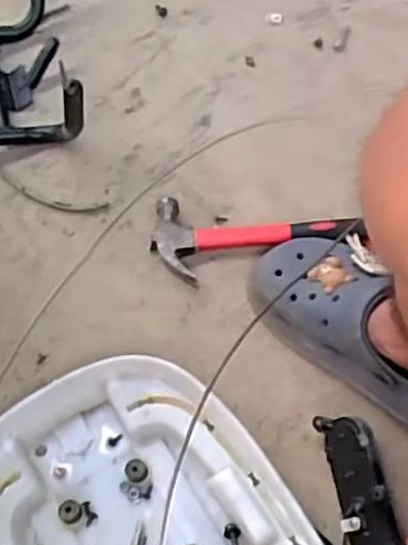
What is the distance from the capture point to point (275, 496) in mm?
576

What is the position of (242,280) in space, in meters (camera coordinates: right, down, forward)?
(0.040, 0.009, 0.710)

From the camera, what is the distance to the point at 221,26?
34.77 inches

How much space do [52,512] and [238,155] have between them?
17.02 inches

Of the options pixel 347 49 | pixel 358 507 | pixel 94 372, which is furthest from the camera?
pixel 347 49

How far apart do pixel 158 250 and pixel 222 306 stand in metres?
0.091

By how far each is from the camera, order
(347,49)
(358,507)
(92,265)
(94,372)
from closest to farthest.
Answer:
(358,507), (94,372), (92,265), (347,49)

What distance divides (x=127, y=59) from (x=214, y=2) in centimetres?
13.8

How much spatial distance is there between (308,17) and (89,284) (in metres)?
0.451

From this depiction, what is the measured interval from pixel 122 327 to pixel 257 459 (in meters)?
0.204

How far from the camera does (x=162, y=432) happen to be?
61.9cm

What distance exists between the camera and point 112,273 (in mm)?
728

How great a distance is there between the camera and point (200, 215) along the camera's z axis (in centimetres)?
75.2

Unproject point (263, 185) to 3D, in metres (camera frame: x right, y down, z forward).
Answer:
(0.066, -0.095, 0.767)

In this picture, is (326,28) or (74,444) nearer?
(74,444)

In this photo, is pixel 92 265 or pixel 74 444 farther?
pixel 92 265

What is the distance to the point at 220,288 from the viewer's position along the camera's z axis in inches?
28.00

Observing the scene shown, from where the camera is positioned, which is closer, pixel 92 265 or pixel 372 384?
pixel 372 384

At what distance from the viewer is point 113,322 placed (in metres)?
0.701

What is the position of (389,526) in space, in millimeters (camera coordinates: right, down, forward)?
(153, 210, 548)

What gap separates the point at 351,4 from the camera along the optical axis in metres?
0.885

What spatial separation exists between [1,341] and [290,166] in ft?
1.200

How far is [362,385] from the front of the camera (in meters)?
0.620
